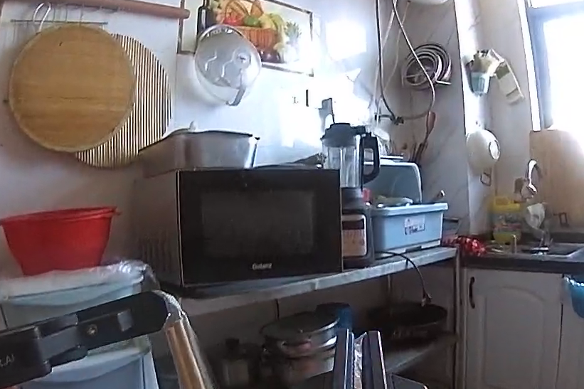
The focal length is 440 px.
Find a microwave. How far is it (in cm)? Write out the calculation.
Pixel: (212, 226)
Edge pixels: (234, 168), (240, 281)
Span in the image = √((240 − 234)² + (281 − 168)²) = 113 px
Real span ≈ 25.7 cm
Distance from the camera = focal length × real span / span in the image = 440 × 25.7 / 113 = 100.1 cm
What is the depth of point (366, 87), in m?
1.881
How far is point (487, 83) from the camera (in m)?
2.034
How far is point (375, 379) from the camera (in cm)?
10.0
